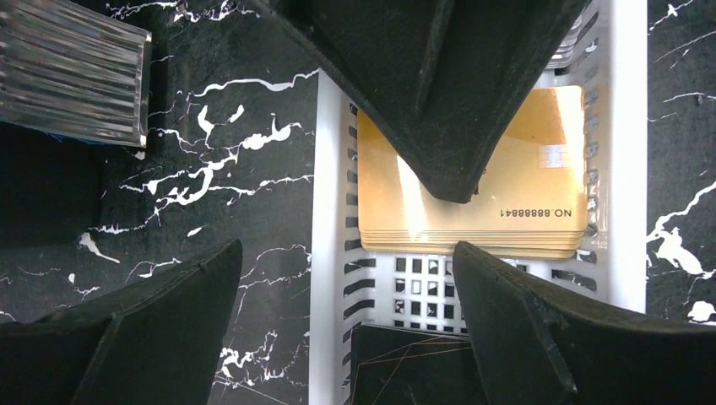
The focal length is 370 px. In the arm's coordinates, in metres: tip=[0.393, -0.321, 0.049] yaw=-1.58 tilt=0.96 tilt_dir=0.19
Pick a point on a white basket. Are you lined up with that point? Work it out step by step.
White basket: pixel (366, 291)
Spot straight below the gripper: (345, 249)
Error right in the picture ≈ 0.004 m
Error up in the picture ≈ -0.021 m
Picture right, in the arm's axes = (cos(yaw), sin(yaw)) = (cos(-1.58), sin(-1.58)) = (-0.009, -1.000)
Picture up, in the arm's axes = (-sin(yaw), cos(yaw)) = (1.000, -0.009)
Move = error right * picture right + error up * picture up = 0.004 * (-0.009, -1.000) + (-0.021) * (1.000, -0.009) = (-0.021, -0.004) m
Goal = tip + move = (0.393, -0.321) + (-0.021, -0.004) = (0.372, -0.325) m
Distance to move = sqrt((-0.021)^2 + (-0.004)^2) = 0.021 m
Lined up (within 0.02 m)? 0.021 >= 0.02, so no
